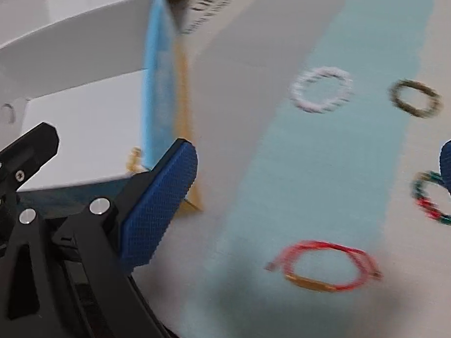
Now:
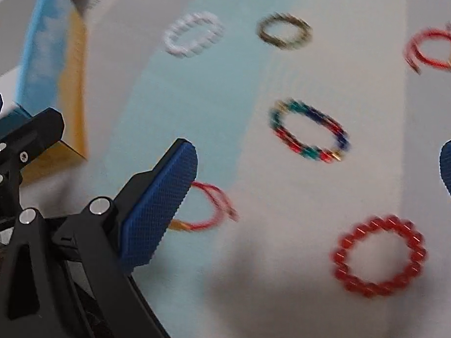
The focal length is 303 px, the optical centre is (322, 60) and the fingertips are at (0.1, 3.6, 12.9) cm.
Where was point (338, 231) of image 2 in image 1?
out of view
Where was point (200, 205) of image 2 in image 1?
[344, 267]
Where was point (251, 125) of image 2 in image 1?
[395, 194]
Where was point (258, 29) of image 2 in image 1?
[390, 93]
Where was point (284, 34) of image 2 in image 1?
[417, 102]
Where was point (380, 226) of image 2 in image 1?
out of view
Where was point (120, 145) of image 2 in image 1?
[249, 203]
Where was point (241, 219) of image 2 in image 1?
[385, 280]
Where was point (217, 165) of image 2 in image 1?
[364, 230]
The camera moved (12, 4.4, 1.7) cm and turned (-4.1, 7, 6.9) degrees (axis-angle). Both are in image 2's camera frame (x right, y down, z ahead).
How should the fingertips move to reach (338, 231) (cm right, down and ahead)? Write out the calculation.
In image 1: out of view, so can't triangulate
Depth by eye: about 21.7 cm
Right of the camera: about 1.3 cm
Down from the camera: about 13.9 cm
From the fingertips = (right, down, depth) - fingertips = (1.3, 13.9, 21.7) - (0.1, 3.6, 12.9) = (1.2, 10.3, 8.8) cm
Between the fingers? no
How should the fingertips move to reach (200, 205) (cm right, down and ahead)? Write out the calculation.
In image 1: (344, 267)
Lens distortion: too large to triangulate
Depth by eye: about 22.6 cm
Right of the camera: about -10.5 cm
Down from the camera: about 12.7 cm
From the fingertips = (right, down, depth) - fingertips = (-10.5, 12.7, 22.6) - (0.1, 3.6, 12.9) = (-10.6, 9.1, 9.7) cm
Between the fingers? no
